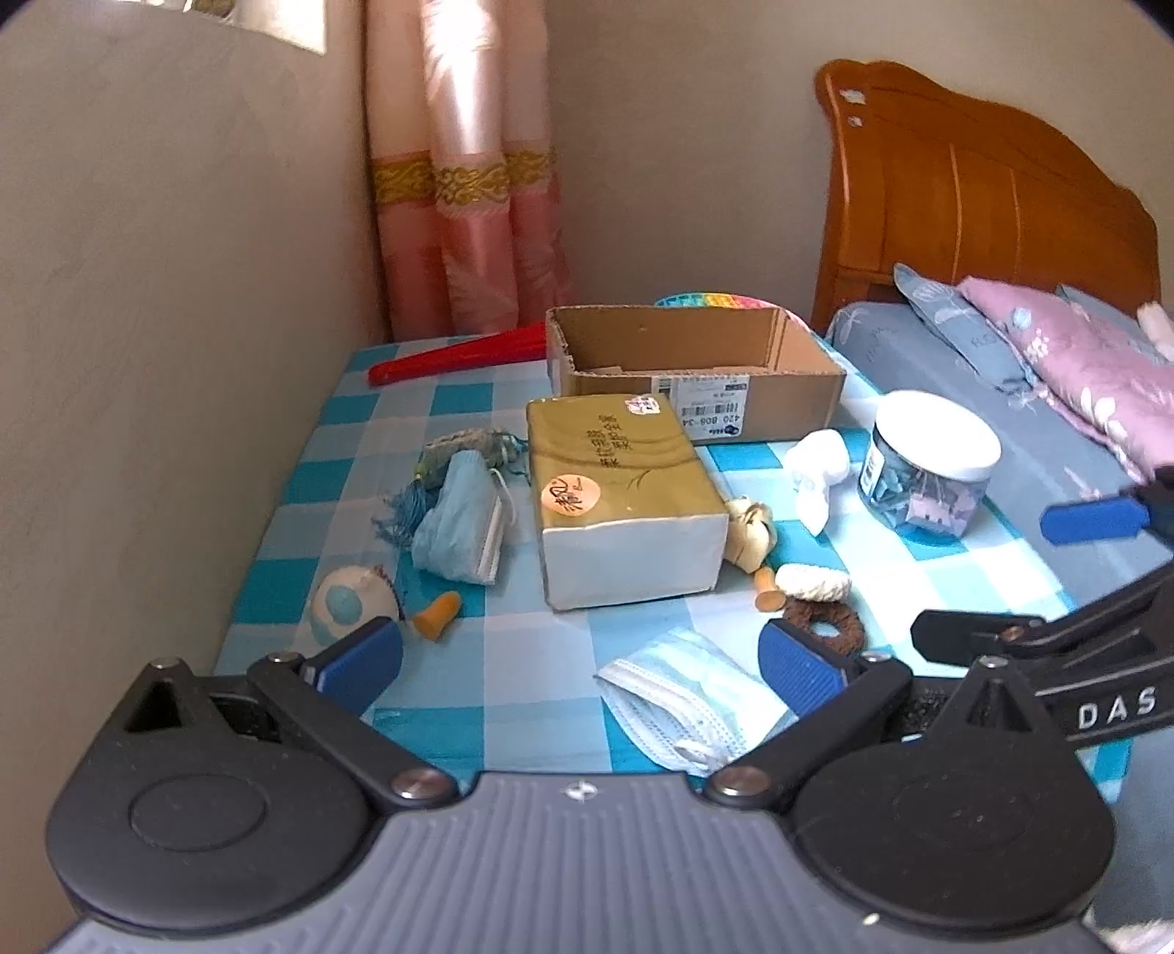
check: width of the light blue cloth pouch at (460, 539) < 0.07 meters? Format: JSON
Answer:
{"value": true}
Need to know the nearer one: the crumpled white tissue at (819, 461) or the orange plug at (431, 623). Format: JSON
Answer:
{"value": "orange plug"}
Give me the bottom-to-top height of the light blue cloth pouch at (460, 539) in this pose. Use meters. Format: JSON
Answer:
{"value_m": 0.037}
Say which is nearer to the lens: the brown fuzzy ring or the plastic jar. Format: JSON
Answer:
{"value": "brown fuzzy ring"}
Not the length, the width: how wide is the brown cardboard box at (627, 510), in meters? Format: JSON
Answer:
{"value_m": 0.093}
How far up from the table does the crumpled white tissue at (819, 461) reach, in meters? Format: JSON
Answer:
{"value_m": 0.036}
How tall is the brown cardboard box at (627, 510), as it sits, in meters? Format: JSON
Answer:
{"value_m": 0.061}
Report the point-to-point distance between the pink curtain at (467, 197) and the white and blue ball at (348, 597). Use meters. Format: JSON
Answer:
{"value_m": 0.501}
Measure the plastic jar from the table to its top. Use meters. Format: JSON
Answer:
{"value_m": 0.069}
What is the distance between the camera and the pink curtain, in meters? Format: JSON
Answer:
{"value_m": 0.553}
